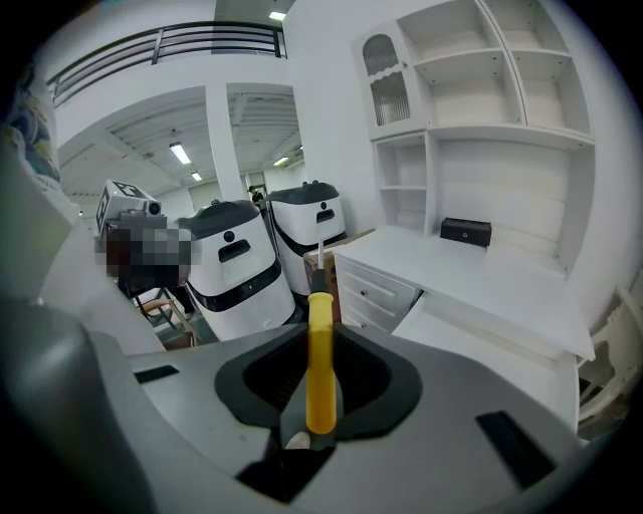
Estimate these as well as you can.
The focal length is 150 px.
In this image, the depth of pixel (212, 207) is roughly 580 mm.
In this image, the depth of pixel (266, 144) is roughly 3462 mm.
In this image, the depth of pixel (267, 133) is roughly 2831 mm.
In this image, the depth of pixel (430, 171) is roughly 517 mm.
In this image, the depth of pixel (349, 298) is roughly 729 mm.
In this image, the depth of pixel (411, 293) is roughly 431 mm.
